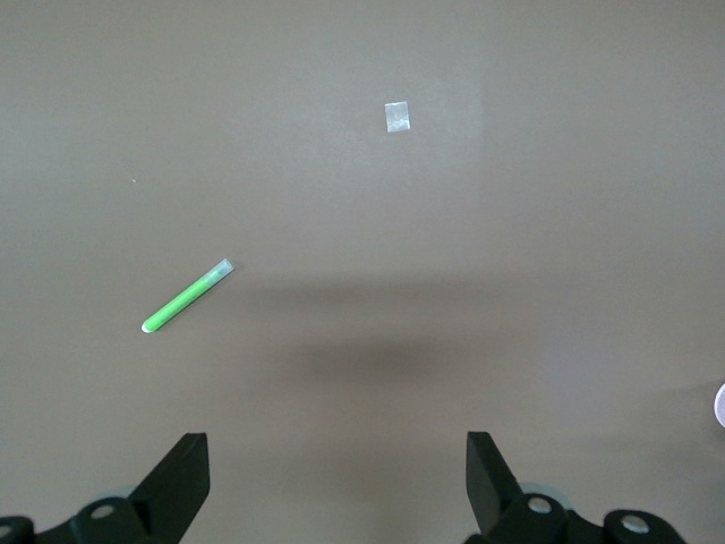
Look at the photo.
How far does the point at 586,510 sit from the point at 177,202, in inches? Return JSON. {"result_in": 25}
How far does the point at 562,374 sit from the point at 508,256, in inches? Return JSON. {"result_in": 6}
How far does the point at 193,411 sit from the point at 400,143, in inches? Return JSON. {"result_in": 16}
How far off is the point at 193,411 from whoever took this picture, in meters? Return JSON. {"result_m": 0.54}
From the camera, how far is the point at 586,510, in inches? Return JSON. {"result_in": 22}
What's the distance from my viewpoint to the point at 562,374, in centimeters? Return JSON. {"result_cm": 52}
